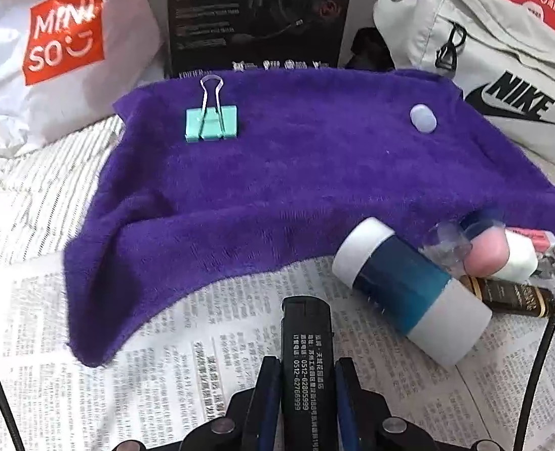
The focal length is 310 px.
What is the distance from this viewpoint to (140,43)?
27.3 centimetres

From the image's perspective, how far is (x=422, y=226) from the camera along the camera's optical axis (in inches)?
6.35

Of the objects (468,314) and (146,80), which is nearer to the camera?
(468,314)

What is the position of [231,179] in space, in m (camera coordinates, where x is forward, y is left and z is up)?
(0.210, 0.032, 0.032)

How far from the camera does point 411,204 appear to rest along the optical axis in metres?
0.151

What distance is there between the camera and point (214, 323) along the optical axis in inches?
5.56

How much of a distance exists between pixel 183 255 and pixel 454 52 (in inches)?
13.99

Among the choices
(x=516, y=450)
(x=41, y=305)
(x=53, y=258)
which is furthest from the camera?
(x=53, y=258)

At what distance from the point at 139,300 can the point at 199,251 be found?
0.040 m

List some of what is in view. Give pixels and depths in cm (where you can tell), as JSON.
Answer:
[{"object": "purple towel", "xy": [302, 179], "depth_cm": 21.1}, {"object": "blue-and-white bottle", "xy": [408, 298], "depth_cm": 11.9}, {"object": "teal binder clip", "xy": [211, 121], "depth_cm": 24.3}, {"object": "black headset box", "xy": [261, 1]}, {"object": "pale lilac cap", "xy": [423, 118], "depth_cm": 27.0}, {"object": "Miniso bag", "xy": [58, 37]}]

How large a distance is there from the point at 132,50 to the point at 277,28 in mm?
164

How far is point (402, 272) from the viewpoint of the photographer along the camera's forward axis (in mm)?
123

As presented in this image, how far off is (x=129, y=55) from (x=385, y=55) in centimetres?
34.7

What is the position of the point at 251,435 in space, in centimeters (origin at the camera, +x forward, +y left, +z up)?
(6.6, 0.8, -5.3)

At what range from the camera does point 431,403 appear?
0.365 ft

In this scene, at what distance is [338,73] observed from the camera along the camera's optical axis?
11.60 inches

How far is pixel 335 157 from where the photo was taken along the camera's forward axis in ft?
0.758

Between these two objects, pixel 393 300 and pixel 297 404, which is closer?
pixel 297 404
